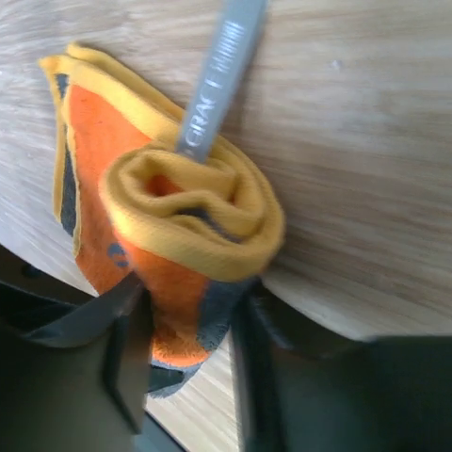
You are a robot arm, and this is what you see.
- distance from fingertips to the yellow-orange towel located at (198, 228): 49 millimetres
